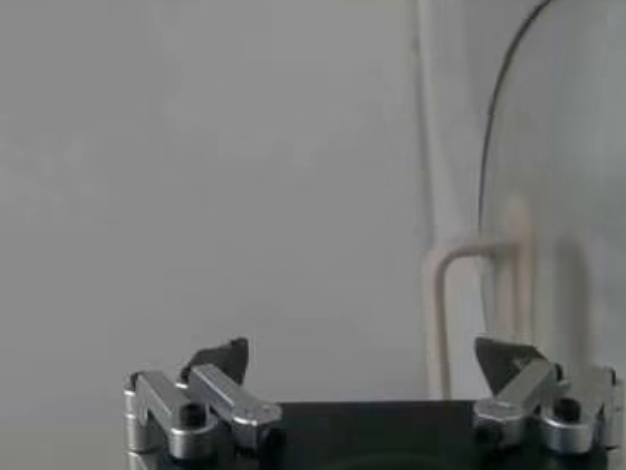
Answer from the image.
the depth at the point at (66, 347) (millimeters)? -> ~627 millimeters.
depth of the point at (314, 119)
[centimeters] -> ~58.6 centimeters.
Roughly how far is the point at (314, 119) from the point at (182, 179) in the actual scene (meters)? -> ~0.152 meters.
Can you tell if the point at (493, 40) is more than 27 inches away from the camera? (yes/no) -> No.
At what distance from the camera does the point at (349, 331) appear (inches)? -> ~24.6 inches.
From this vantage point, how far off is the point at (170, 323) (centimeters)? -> ~62.4 centimeters.
